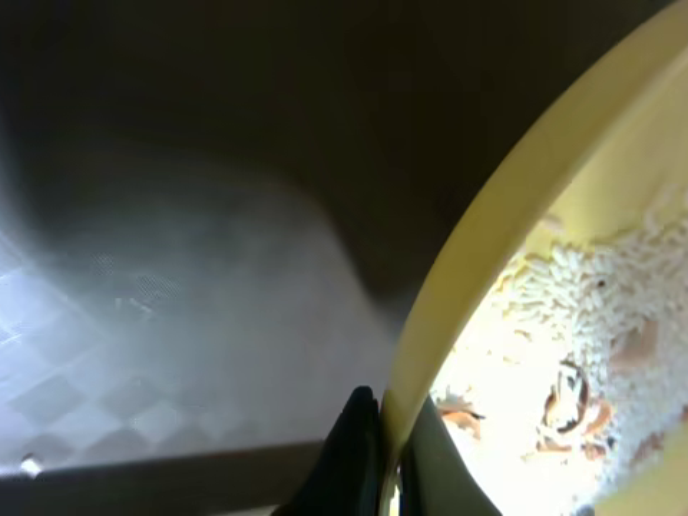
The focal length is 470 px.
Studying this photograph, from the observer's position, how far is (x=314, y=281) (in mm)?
130

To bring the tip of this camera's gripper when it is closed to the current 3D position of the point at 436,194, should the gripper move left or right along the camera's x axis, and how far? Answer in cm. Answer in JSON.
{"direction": "right", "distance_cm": 2.0}

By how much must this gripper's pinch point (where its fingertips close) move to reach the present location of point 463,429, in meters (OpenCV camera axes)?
(0.021, 0.008, 0.018)

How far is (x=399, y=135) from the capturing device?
123 mm

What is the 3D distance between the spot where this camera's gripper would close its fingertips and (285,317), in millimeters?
47

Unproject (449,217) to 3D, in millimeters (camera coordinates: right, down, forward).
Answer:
(33, -13, 144)

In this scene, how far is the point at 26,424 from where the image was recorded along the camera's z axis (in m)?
0.11

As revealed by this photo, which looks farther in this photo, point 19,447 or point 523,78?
point 523,78

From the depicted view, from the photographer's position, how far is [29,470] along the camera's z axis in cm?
11.5

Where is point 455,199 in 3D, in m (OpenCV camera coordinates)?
(0.035, -0.018, 0.142)

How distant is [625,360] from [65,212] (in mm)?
138

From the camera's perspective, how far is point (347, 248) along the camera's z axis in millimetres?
131

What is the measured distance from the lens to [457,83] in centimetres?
12.5

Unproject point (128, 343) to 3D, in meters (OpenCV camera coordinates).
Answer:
(-0.049, 0.020, 0.111)

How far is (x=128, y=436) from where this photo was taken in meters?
0.12

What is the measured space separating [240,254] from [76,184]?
37 mm

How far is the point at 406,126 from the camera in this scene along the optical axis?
123 millimetres

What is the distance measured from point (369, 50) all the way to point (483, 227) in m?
0.06

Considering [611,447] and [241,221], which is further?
[611,447]

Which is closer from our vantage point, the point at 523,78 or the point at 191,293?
the point at 191,293

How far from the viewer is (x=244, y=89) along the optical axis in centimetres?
10.1

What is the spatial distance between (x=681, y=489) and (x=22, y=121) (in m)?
0.21

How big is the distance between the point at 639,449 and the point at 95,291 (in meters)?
0.16

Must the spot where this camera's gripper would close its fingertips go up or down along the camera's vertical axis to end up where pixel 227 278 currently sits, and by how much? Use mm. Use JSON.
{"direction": "up", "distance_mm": 29}

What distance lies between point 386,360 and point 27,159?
11.3cm
